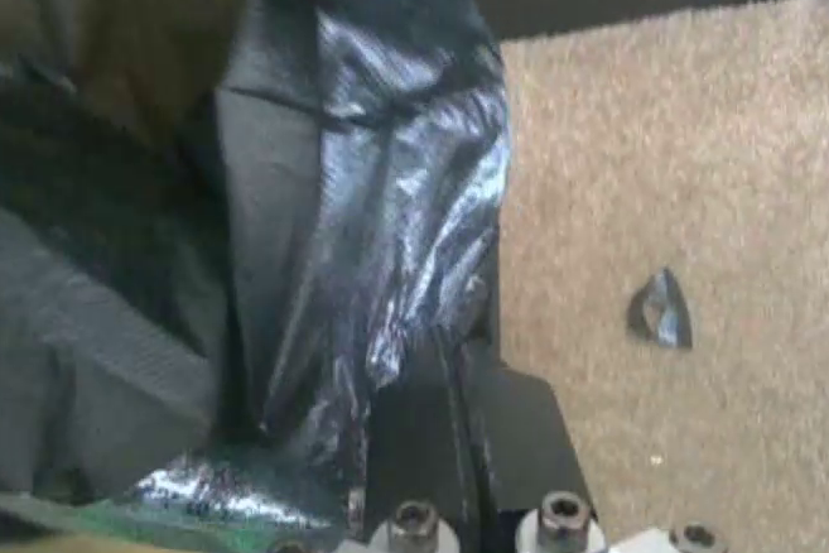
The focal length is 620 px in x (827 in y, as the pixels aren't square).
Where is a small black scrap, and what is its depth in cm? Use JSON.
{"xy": [659, 317], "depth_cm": 43.1}
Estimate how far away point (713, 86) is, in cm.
48.7
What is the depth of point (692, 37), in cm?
50.9
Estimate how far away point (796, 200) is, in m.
0.435
